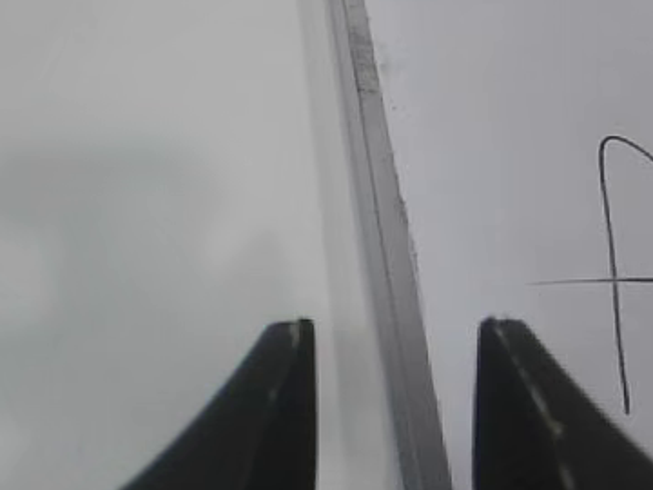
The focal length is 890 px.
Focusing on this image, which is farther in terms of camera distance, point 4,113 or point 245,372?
point 4,113

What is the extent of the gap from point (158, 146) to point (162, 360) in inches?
4.25

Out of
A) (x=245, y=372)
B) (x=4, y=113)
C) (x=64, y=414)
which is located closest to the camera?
(x=245, y=372)

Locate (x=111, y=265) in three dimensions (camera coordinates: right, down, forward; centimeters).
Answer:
(-8.9, 0.8, 38.0)

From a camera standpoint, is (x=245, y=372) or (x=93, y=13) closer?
(x=245, y=372)

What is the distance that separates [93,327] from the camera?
36.5 cm

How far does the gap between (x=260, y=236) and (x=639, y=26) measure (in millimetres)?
230

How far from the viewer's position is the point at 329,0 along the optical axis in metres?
0.466

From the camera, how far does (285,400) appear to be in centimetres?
9.6

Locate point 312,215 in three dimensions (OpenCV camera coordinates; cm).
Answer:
(-0.6, -1.3, 39.2)

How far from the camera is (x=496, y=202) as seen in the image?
0.390 m

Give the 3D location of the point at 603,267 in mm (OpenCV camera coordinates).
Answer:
(115, 10, 370)

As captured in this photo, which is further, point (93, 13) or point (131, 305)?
point (93, 13)

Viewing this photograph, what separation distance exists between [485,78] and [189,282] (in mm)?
175

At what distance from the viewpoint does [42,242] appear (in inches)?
15.28

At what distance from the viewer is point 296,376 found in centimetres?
10.1

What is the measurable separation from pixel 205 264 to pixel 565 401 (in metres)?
0.295

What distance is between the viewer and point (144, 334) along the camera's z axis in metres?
0.363

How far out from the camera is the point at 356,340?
35.8 cm

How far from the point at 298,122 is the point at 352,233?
0.068 m

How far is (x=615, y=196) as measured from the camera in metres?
0.390

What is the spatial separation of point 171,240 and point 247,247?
3.3cm

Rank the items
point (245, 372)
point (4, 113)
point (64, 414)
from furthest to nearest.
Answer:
1. point (4, 113)
2. point (64, 414)
3. point (245, 372)
